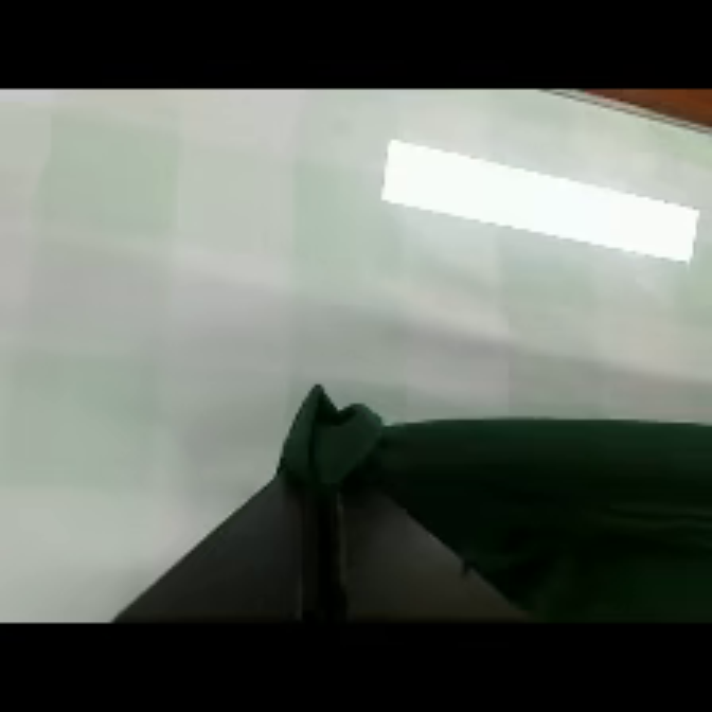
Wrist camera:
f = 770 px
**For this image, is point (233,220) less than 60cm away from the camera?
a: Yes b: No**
a

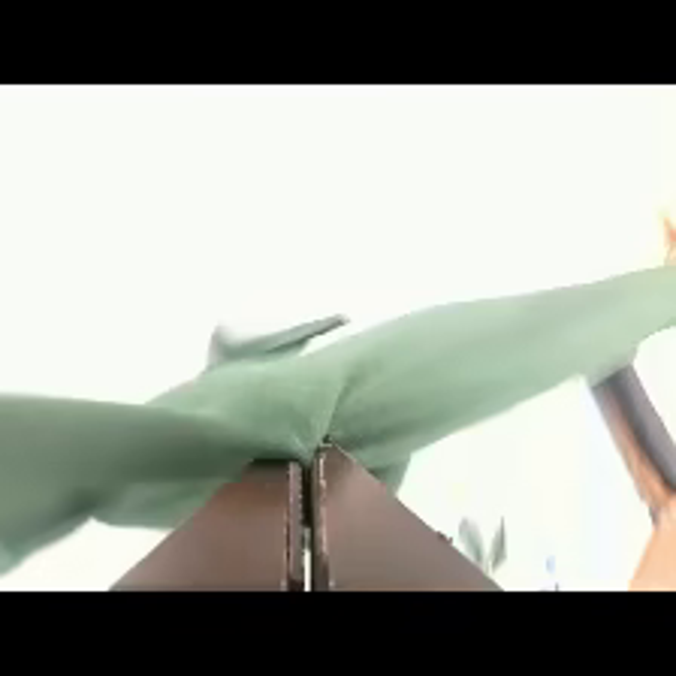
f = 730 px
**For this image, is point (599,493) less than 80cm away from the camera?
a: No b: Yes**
a

